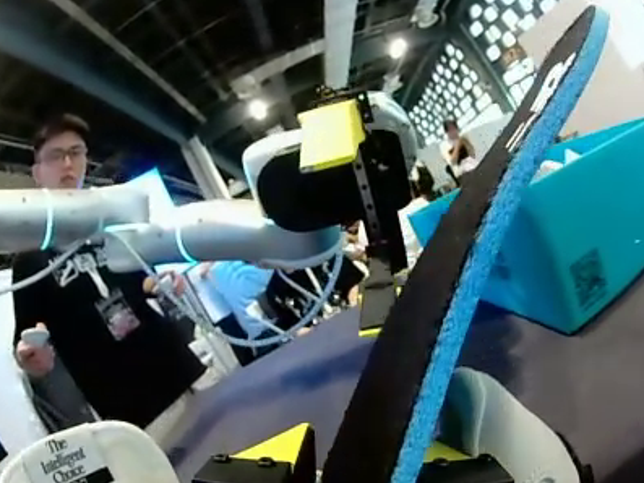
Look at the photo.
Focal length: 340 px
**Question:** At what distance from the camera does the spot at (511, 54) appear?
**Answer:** That's 206.0 inches.

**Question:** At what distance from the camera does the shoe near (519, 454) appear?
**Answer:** That's 3.1 inches.

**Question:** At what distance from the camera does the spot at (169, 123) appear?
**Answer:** That's 231.0 inches.

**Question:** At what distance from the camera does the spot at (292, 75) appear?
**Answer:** That's 255.1 inches.

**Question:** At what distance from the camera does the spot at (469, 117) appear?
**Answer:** That's 260.6 inches.

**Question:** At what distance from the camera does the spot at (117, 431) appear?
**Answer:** That's 4.0 inches.

